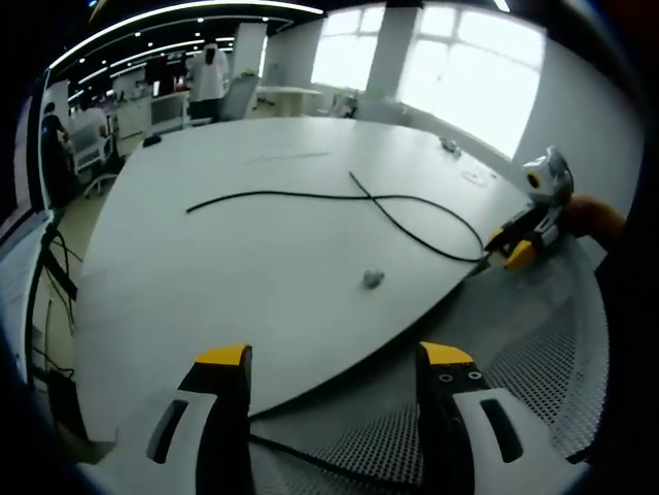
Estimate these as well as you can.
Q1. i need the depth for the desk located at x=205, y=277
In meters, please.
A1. 0.282 m

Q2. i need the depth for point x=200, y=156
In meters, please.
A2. 0.570 m

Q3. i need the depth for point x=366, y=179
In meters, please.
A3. 0.602 m

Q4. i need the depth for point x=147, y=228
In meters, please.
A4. 0.319 m

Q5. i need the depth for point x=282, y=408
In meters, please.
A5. 0.186 m

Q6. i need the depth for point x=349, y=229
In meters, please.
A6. 0.423 m

